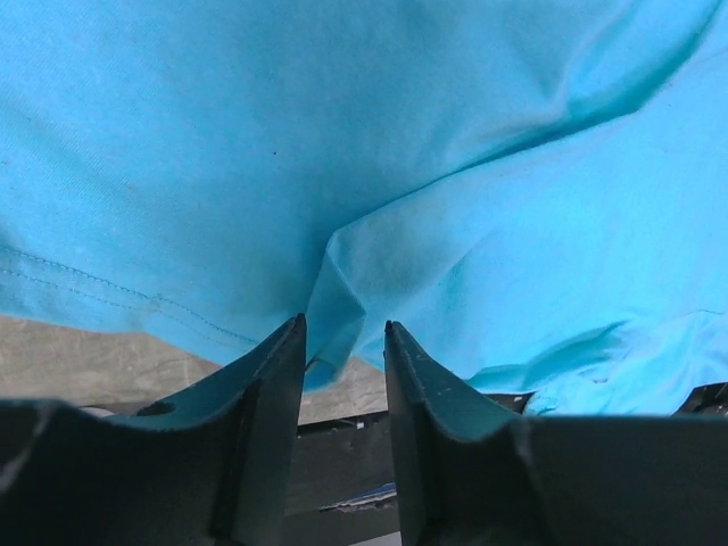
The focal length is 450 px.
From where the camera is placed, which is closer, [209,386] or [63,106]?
[209,386]

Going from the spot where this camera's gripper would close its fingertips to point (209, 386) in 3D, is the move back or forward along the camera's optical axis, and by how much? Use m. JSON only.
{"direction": "back", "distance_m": 0.060}

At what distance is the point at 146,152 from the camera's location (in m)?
0.135

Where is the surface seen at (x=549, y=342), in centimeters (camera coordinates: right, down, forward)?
(10.7, 3.8, 25.4)

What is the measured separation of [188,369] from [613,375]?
0.253 meters

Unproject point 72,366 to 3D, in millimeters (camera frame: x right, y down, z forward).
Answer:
(-110, 34, 167)

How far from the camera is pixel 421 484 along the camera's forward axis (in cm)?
6.3

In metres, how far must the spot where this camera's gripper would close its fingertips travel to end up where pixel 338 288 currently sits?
0.022

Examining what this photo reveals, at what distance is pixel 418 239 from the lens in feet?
0.551

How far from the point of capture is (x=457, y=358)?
0.230 meters

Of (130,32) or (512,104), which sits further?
(512,104)

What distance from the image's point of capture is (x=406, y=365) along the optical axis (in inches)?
4.01

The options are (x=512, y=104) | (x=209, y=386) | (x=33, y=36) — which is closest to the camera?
(x=209, y=386)

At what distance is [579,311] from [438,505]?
216 millimetres

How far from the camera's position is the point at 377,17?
0.443 ft

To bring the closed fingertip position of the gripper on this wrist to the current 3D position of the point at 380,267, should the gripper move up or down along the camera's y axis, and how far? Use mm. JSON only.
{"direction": "up", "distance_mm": 21}

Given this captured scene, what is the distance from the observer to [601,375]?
0.884 feet

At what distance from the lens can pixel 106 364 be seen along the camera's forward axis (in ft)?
0.561

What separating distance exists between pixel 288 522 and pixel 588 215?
236mm

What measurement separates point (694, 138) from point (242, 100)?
0.201 meters

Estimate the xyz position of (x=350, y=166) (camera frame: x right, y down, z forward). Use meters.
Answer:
(-0.004, -0.039, 0.158)

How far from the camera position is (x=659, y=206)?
220 millimetres

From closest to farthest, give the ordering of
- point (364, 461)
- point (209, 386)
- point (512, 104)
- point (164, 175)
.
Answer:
point (209, 386) → point (164, 175) → point (512, 104) → point (364, 461)

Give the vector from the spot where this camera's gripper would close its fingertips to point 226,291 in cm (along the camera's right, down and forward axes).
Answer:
(-4.6, -1.2, 2.2)

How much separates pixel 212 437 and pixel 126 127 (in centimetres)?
10.7

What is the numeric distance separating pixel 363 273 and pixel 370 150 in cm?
4.5
